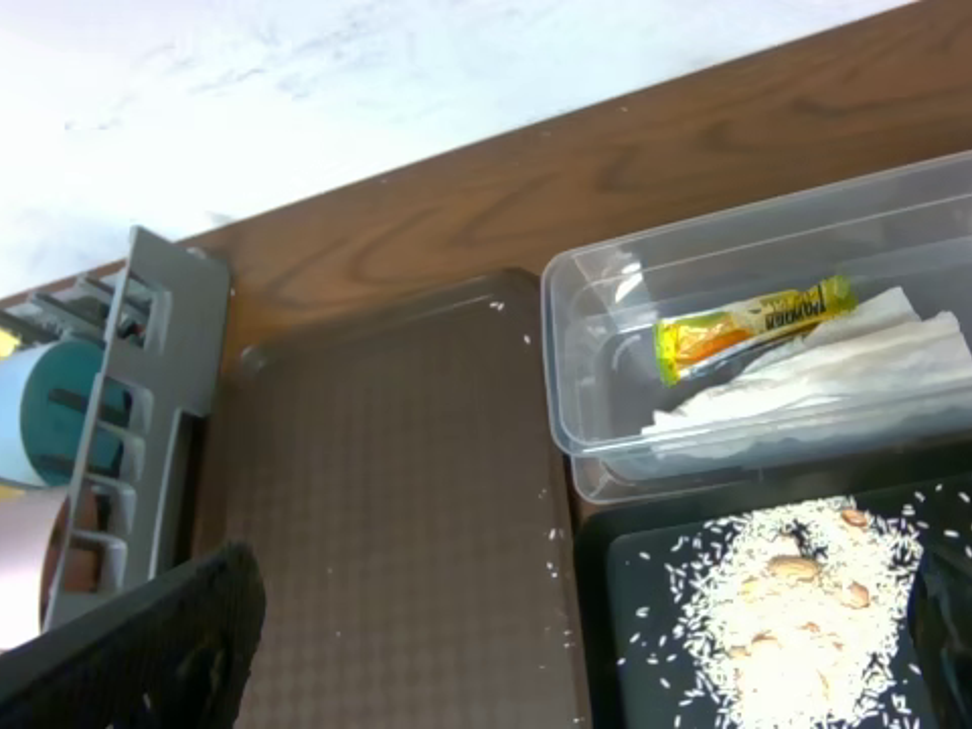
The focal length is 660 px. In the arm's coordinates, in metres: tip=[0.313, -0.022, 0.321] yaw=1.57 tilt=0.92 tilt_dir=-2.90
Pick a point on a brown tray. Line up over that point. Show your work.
Brown tray: pixel (383, 476)
Where the gripper would land: (750, 664)
Offset right in the image ≈ -0.255 m
Offset up in the image ≈ 0.128 m
Image right, in the arm's axes = (cos(yaw), sin(yaw)) = (cos(1.57), sin(1.57)) = (0.001, 1.000)
Image up, in the arm's axes = (-sin(yaw), cos(yaw)) = (-1.000, 0.001)
Move = offset right × image right + offset up × image up = -0.255 × (0.001, 1.000) + 0.128 × (-1.000, 0.001) = (-0.128, -0.255) m
Goal = tip + move = (0.313, -0.022) + (-0.128, -0.255) = (0.185, -0.277) m
Length of the move = √((-0.128)² + (-0.255)²) = 0.285 m
Lined up before moving (within 0.02 m)? 0.285 ≥ 0.02, so no
